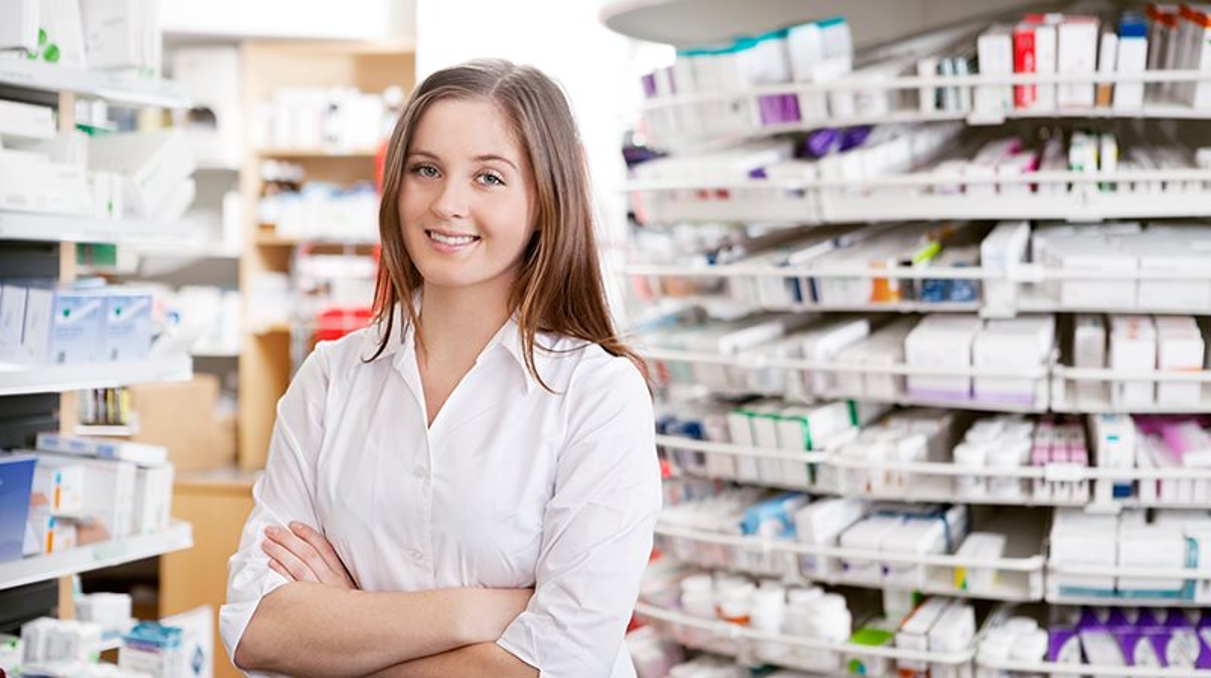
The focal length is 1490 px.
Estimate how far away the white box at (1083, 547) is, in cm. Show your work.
Endpoints: (1084, 509), (1084, 596)
Actual size ≈ 17.8 cm
Size in pixels = 596 - 509 = 87 px
Distance from the camera = focal length · actual size / size in pixels = 1490 · 17.8 / 87 = 304.9 cm
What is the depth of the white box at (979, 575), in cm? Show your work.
Endpoints: (978, 531), (978, 593)
Actual size ≈ 12.9 cm
Size in pixels = 593 - 531 = 62 px
Distance from the camera = focal length · actual size / size in pixels = 1490 · 12.9 / 62 = 310.0 cm
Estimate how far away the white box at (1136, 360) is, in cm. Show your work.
Endpoints: (1132, 315), (1132, 406)
Actual size ≈ 18.4 cm
Size in pixels = 406 - 315 = 91 px
Distance from the camera = focal length · actual size / size in pixels = 1490 · 18.4 / 91 = 301.3 cm
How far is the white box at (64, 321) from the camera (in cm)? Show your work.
Endpoints: (24, 327), (103, 327)
Actual size ≈ 16.5 cm
Size in pixels = 103 - 24 = 79 px
Distance from the camera = focal length · actual size / size in pixels = 1490 · 16.5 / 79 = 311.2 cm
